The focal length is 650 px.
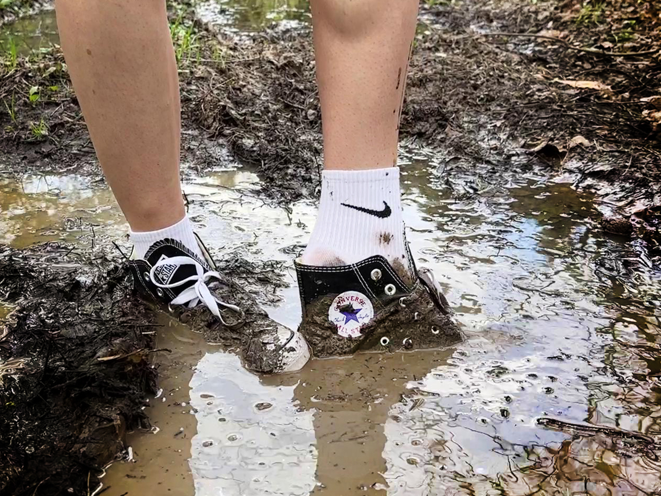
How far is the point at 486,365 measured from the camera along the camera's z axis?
1522 millimetres

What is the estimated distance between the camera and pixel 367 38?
135 cm

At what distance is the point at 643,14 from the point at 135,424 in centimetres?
427

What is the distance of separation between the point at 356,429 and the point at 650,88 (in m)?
2.61

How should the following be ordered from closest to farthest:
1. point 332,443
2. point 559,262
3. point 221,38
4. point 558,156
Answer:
point 332,443
point 559,262
point 558,156
point 221,38

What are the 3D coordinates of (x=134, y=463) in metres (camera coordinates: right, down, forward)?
(-0.38, 0.42, 1.24)

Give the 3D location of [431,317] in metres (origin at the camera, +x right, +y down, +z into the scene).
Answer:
(0.25, 0.17, 1.59)

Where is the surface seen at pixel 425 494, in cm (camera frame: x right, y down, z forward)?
(17, 45, 119)

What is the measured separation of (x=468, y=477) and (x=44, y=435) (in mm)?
809

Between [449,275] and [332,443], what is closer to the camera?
[332,443]

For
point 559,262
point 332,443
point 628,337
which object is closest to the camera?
point 332,443

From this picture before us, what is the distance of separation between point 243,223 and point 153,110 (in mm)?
782

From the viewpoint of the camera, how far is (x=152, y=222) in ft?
5.19

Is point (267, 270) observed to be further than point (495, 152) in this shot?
No

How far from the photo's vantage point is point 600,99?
10.3 ft

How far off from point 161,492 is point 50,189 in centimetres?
152

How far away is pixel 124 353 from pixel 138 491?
14.1 inches

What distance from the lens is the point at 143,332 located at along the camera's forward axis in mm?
1564

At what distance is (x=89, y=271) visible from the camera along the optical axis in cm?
184

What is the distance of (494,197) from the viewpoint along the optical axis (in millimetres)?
2352

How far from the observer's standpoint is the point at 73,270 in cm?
184

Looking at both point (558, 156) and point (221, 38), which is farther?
point (221, 38)

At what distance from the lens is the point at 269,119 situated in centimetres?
293
